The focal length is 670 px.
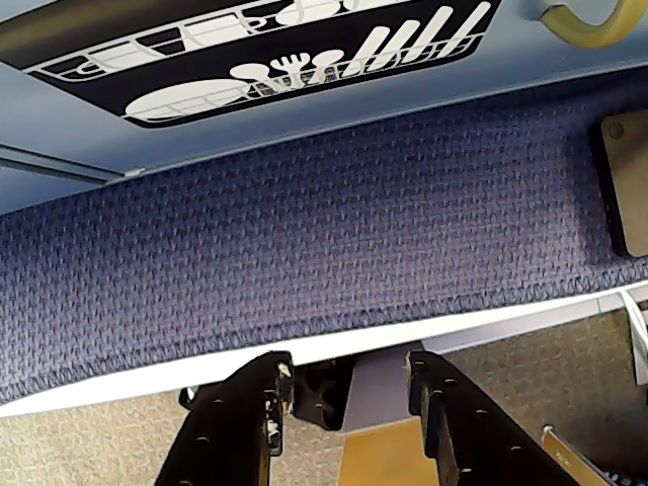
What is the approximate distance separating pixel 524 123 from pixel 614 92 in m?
0.04

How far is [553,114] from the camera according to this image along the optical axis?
28.0 centimetres

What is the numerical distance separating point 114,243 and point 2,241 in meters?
0.05

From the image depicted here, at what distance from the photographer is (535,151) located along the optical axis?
0.28m

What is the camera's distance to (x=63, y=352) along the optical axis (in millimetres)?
295

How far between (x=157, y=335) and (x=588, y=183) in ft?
0.66

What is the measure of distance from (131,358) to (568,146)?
215 mm

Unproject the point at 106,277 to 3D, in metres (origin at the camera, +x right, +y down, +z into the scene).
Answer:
(-0.107, 0.017, 0.292)

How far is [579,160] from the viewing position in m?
0.28

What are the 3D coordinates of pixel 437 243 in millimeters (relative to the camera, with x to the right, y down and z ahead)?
(39, 2, 286)

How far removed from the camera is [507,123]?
28.1 centimetres

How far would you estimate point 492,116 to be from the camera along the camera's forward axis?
28.1 centimetres

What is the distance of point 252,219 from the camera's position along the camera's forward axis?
0.29 m

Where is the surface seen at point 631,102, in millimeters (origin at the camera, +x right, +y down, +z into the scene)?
(122, -59, 278)

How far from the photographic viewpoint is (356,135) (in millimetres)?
284

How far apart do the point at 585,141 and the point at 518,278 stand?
66 mm

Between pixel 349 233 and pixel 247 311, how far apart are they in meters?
0.06

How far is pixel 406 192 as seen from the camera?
28.5cm
